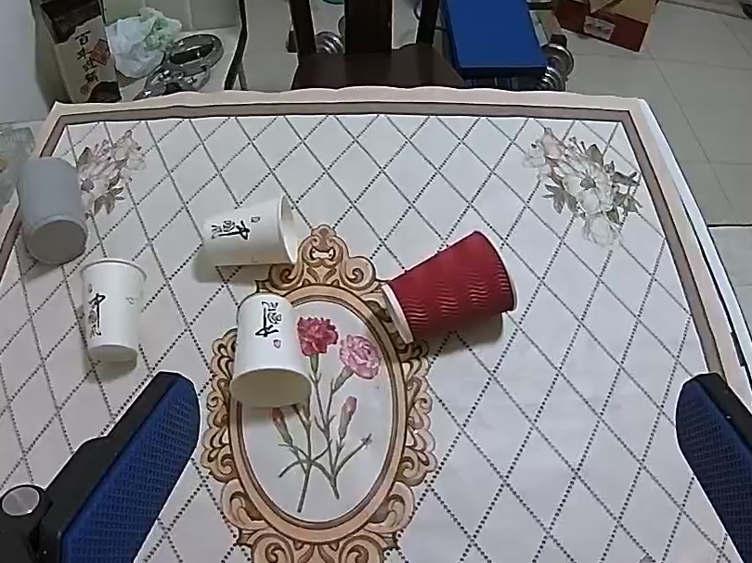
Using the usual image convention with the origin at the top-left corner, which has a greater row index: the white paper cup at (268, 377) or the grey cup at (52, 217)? the white paper cup
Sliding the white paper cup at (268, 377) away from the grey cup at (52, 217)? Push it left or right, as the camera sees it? right
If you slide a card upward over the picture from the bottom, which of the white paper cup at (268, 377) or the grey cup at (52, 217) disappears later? the grey cup
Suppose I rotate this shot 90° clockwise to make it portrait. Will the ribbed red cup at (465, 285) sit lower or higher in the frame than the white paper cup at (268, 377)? lower
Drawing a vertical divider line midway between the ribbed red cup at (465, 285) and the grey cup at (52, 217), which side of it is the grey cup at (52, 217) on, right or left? left
